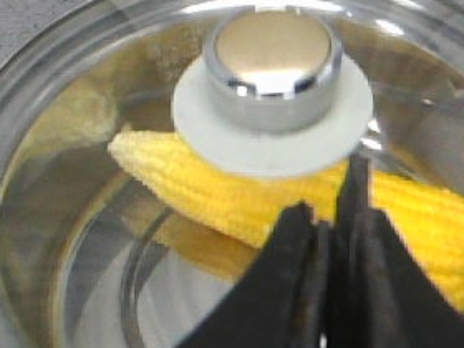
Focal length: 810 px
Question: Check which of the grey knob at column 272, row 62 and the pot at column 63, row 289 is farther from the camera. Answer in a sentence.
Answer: Of the grey knob at column 272, row 62 and the pot at column 63, row 289, the more distant from the viewpoint is the pot.

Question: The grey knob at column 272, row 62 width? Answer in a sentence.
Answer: The grey knob at column 272, row 62 is approximately 4.1 cm in width.

